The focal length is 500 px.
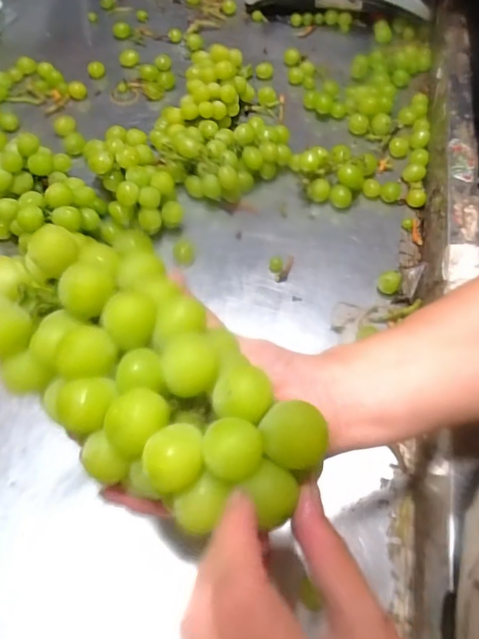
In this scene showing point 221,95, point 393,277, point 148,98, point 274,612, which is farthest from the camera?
point 148,98

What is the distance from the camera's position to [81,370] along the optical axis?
0.742 ft

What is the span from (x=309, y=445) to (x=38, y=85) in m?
0.67

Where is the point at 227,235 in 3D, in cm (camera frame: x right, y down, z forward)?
(-1.3, -10.0, 58.0)

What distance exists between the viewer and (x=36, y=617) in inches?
16.01

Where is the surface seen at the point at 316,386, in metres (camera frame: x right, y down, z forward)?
(0.040, 0.033, 0.267)

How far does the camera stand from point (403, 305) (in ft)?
1.68

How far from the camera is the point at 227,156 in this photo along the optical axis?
1.851 feet

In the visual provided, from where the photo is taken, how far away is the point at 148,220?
0.57 meters

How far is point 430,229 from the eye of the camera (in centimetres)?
53.8

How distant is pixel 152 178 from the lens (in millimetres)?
533

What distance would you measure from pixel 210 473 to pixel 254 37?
0.82m

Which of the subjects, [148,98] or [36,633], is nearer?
[36,633]

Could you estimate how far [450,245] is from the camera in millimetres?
460

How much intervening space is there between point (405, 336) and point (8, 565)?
1.134ft

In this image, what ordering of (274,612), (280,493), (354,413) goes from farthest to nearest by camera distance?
(354,413) > (280,493) > (274,612)

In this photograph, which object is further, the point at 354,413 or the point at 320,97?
the point at 320,97

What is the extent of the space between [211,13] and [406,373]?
2.496 ft

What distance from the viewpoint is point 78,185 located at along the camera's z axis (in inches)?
20.69

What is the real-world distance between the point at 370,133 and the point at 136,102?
1.074 feet

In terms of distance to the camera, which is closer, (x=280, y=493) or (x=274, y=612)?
(x=274, y=612)

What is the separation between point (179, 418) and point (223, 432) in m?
0.04

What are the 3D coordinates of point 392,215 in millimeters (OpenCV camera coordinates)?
(185, -127, 585)
